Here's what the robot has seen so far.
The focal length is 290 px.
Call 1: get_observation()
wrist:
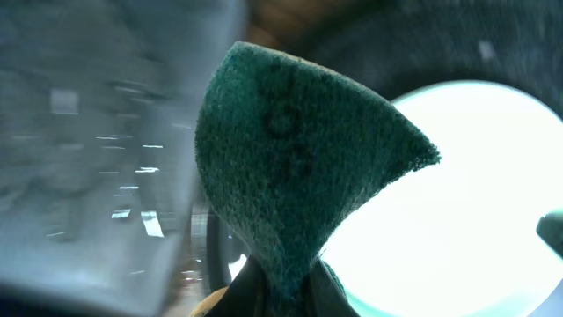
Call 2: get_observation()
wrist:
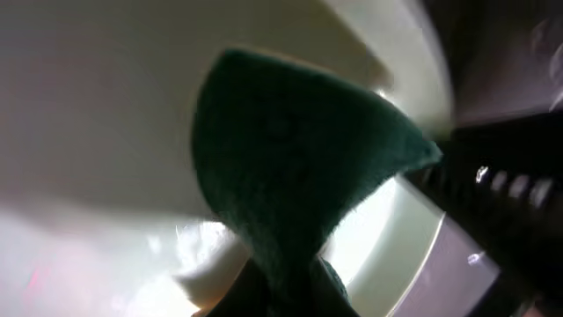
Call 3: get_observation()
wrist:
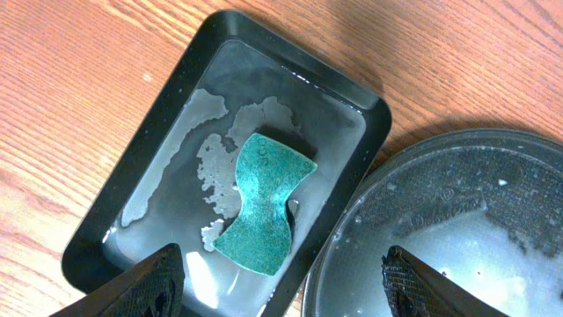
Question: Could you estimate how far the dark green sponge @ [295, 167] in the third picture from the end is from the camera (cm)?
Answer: 7.1 centimetres

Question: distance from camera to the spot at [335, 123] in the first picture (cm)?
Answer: 7.2 centimetres

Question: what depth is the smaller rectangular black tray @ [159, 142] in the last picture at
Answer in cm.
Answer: 27.6 centimetres

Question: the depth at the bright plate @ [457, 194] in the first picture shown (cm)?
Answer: 19.7 centimetres

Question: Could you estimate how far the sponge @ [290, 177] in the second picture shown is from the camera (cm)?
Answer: 7.6 centimetres

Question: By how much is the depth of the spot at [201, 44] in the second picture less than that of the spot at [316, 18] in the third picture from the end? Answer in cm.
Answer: 8.9 centimetres

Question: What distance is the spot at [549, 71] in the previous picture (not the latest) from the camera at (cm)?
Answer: 12.9 centimetres

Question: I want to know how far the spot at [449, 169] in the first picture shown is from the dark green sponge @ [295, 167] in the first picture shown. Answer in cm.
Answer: 16.4 centimetres

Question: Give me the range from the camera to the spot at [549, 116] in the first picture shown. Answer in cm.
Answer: 18.7 centimetres

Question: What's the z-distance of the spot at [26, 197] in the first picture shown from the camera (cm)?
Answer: 18.7 centimetres

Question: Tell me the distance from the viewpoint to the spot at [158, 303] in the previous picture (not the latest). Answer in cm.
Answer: 10.8 centimetres

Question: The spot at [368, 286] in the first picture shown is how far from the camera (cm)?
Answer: 21.1 centimetres

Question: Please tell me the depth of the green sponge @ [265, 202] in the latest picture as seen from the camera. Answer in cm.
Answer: 25.7 centimetres

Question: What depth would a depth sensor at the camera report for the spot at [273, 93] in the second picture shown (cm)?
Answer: 8.0 centimetres

